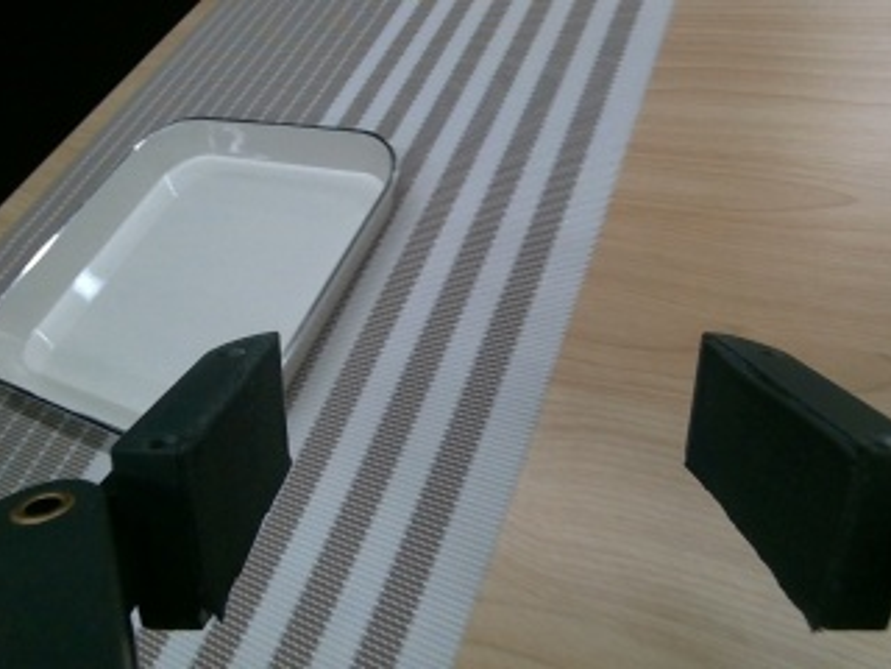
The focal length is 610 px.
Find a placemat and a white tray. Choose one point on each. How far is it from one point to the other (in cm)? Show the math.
Placemat: at (494, 85), depth ≈ 28.1 cm
White tray: at (207, 255), depth ≈ 26.6 cm
Difference in the image plane ≈ 15.1 cm
Depth difference = 28.1 − 26.6 = 1.5 cm
Distance = √(difference in the image plane² + depth difference²) = √(15.1² + 1.5²) = 15.2 cm
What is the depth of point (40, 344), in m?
0.26
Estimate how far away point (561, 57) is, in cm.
28.0
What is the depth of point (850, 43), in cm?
23.9
